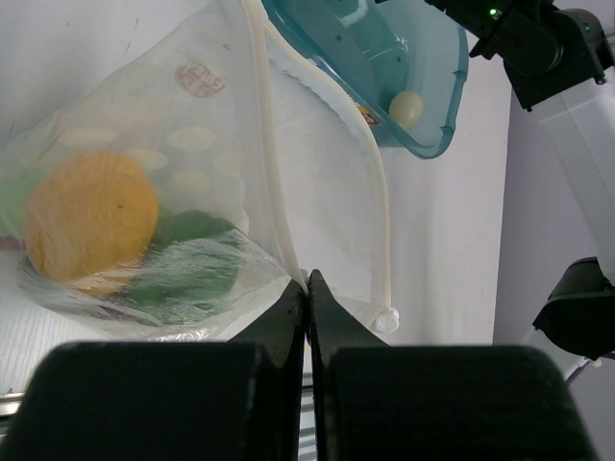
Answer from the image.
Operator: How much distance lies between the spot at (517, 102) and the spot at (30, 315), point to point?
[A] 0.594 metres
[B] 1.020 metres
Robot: [B]
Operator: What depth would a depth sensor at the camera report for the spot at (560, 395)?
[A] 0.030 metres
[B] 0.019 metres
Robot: [A]
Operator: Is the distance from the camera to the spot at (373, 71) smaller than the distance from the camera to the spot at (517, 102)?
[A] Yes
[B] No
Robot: [A]
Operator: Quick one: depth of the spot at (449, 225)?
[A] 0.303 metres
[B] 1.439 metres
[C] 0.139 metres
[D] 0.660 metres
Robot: [D]
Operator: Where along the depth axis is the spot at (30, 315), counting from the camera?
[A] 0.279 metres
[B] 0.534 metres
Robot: [A]
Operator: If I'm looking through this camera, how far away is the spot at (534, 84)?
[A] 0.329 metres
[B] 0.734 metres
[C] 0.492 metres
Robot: [A]
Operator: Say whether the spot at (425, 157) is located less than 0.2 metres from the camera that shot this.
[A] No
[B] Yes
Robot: [A]
